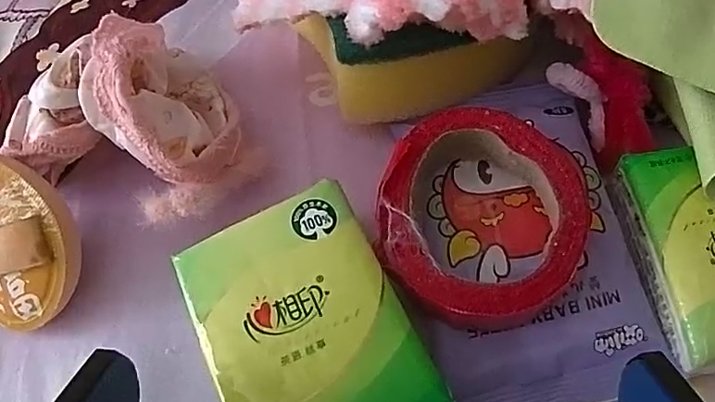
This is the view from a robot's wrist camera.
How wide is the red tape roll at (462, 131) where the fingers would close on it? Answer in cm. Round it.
5cm
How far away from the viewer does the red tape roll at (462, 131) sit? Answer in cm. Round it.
15cm
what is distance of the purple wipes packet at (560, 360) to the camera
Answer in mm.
129mm
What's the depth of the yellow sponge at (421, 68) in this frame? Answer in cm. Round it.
15cm
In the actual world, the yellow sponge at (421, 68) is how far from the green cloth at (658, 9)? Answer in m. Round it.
0.07m
